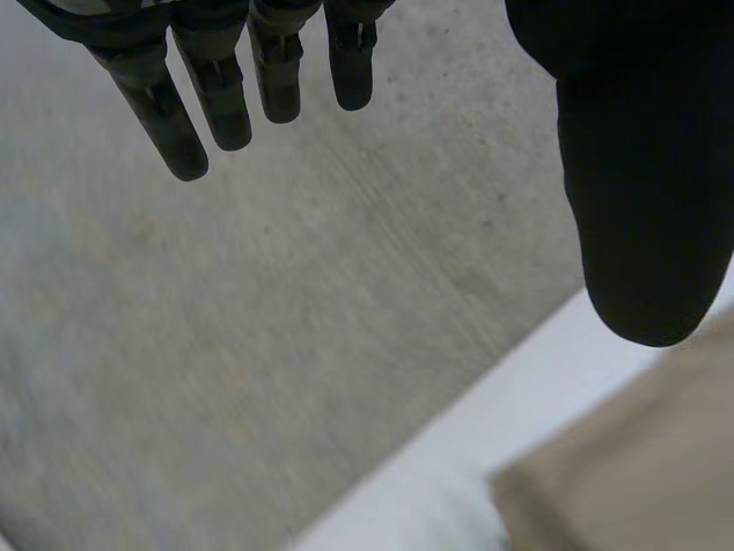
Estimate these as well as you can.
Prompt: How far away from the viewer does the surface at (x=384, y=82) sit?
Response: 0.596m.

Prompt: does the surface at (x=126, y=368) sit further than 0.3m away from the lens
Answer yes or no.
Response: Yes.

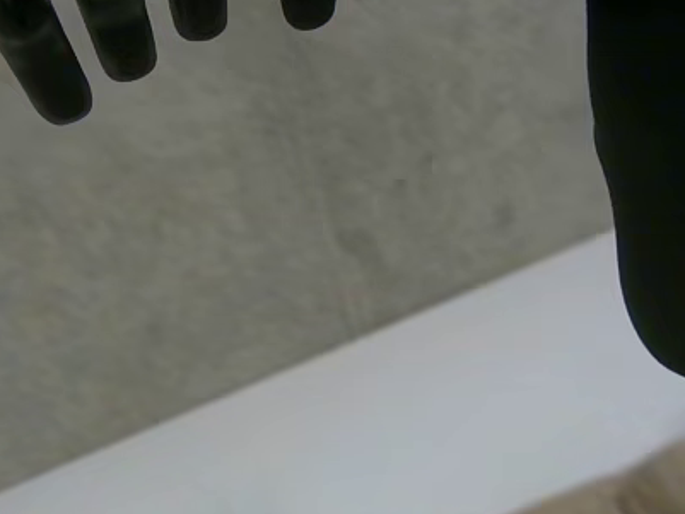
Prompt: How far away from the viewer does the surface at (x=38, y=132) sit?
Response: 0.622m.

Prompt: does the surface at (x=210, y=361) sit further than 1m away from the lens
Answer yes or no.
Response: No.

